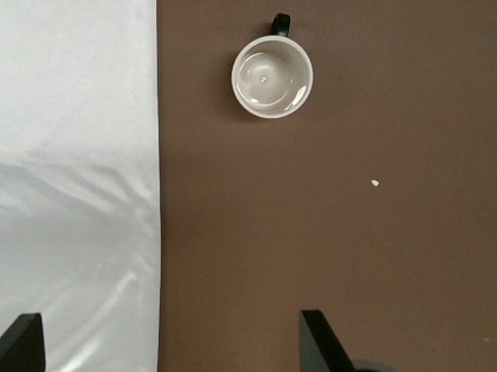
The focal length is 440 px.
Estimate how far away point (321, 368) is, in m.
0.123
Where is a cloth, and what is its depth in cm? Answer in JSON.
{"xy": [0, 138], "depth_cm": 61.3}
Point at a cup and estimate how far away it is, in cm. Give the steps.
Pixel: (272, 74)
Edge pixels: (243, 106), (300, 48)
Size in pixels = √((300 − 243)² + (106 − 48)²) = 81 px
Physical size ≈ 10.4 cm
Depth = focal length × physical size ÷ size in pixels = 440 × 10.4 ÷ 81 = 56.5 cm
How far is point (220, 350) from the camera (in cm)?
65.7
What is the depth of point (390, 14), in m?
0.574
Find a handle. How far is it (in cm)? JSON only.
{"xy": [280, 26], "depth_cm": 55.2}
